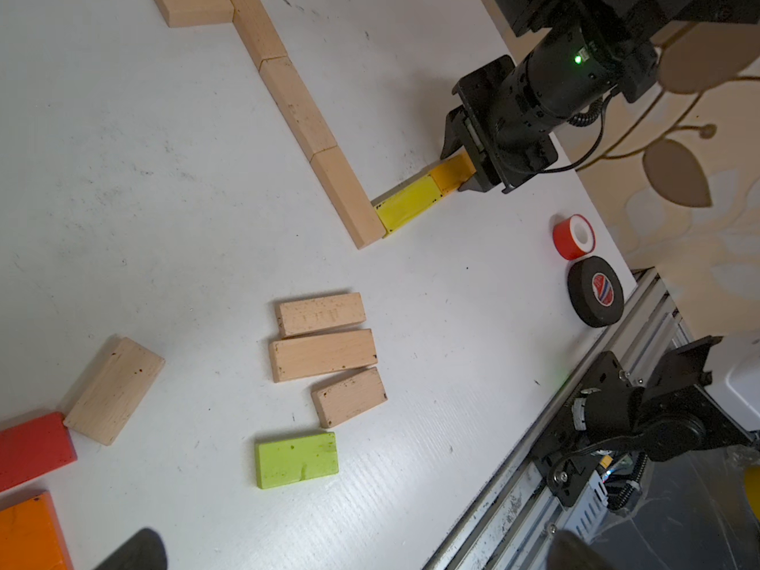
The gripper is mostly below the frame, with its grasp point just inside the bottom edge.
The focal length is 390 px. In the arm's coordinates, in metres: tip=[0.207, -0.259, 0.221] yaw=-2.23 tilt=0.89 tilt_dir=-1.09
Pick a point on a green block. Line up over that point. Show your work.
Green block: at (291, 461)
Spot straight below the gripper: (221, 496)
Gap right in the image: about 0.044 m
Gap up in the image: about 0.021 m
Image right, in the arm's axes = (cos(yaw), sin(yaw)) = (cos(-2.23), sin(-2.23)) = (-0.612, -0.790)
Image up, in the arm's axes = (-sin(yaw), cos(yaw)) = (0.790, -0.612)
Move = gap right * image right + gap up * image up = 0.044 * (-0.612, -0.790) + 0.021 * (0.790, -0.612) = (-0.010, -0.048) m
Target = tip + move = (0.207, -0.259) + (-0.010, -0.048) = (0.197, -0.307) m
Distance to move = sqrt((-0.010)^2 + (-0.048)^2) = 0.049 m
Lined up before the move (within 0.02 m)? 0.049 >= 0.02, so no
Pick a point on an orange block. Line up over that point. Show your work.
Orange block: at (30, 562)
Spot straight below the gripper: (221, 496)
Gap right in the image: about -0.098 m
Gap up in the image: about -0.028 m
Image right, in the arm's axes = (cos(yaw), sin(yaw)) = (cos(-2.23), sin(-2.23)) = (-0.612, -0.790)
Image up, in the arm's axes = (-sin(yaw), cos(yaw)) = (0.790, -0.612)
Move = gap right * image right + gap up * image up = -0.098 * (-0.612, -0.790) + (-0.028) * (0.790, -0.612) = (0.038, 0.095) m
Target = tip + move = (0.207, -0.259) + (0.038, 0.095) = (0.245, -0.164) m
Distance to move = sqrt(0.038^2 + 0.095^2) = 0.102 m
Lined up before the move (within 0.02 m)? 0.102 >= 0.02, so no
